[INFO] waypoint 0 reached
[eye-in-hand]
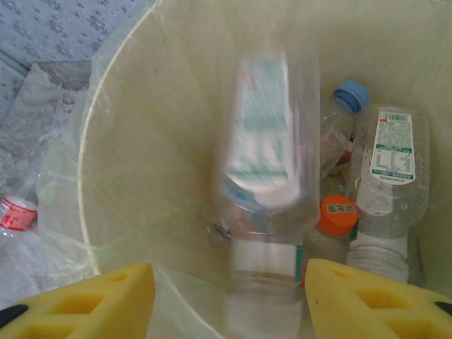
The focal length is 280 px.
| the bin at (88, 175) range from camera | 0.153 meters |
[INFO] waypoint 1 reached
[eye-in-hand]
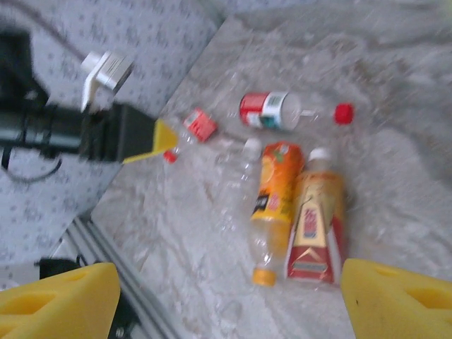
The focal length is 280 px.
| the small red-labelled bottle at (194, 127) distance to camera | 0.563 meters |
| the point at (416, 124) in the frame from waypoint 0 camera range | 0.239 meters |
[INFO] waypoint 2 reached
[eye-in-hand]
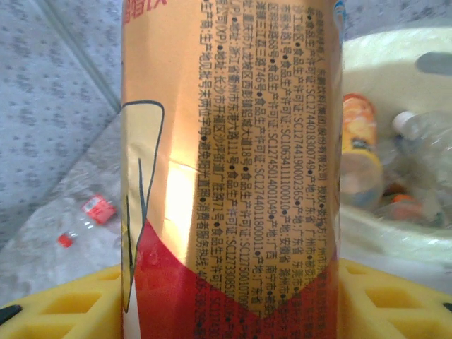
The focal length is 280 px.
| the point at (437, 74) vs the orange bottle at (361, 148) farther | The point at (437, 74) |
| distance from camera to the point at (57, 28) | 0.741 meters |
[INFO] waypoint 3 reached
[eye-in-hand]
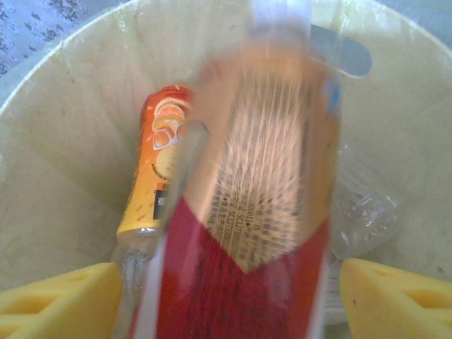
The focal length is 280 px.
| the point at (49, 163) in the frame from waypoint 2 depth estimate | 0.799 meters |
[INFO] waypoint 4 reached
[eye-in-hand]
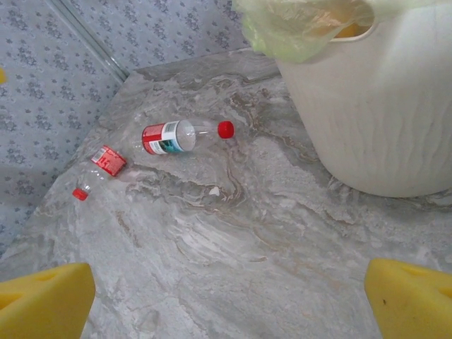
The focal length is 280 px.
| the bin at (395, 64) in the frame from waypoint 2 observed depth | 0.339 meters |
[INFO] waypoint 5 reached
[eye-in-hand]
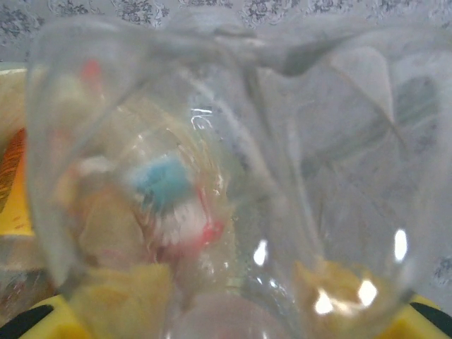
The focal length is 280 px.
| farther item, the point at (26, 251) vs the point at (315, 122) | The point at (315, 122) |
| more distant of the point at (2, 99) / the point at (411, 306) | The point at (2, 99) |
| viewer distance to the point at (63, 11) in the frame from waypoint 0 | 0.527 meters |
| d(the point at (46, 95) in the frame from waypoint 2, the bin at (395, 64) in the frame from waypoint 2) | 0.829 meters |
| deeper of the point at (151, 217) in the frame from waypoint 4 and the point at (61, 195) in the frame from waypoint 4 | The point at (61, 195) in the frame from waypoint 4 |
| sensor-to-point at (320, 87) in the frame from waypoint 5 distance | 0.267 meters |
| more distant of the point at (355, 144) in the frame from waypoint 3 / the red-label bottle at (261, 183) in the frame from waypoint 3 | The point at (355, 144) in the frame from waypoint 3 |
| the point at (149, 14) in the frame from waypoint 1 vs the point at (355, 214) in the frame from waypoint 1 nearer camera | The point at (355, 214) in the frame from waypoint 1 |
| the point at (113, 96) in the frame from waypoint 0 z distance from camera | 0.177 meters |
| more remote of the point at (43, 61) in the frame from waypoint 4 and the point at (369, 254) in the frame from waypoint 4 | The point at (43, 61) in the frame from waypoint 4 |
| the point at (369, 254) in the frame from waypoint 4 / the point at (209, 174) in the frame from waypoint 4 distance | 0.287 meters |
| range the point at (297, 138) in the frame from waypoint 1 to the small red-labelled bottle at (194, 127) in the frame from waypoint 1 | 0.210 meters |
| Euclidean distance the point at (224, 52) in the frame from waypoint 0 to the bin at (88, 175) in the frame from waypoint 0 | 0.146 meters |
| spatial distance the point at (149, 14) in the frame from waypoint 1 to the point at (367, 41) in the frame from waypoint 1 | 0.554 meters |
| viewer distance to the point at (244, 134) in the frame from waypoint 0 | 0.175 meters |
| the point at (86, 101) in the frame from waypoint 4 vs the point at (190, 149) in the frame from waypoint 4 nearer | The point at (190, 149) in the frame from waypoint 4 |
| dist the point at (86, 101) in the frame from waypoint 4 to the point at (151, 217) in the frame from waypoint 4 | 0.558 meters |
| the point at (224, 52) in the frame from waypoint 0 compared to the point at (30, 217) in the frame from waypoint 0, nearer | The point at (224, 52) in the frame from waypoint 0 |
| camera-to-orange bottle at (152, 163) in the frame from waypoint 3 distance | 0.187 meters |
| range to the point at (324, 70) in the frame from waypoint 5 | 0.271 meters |
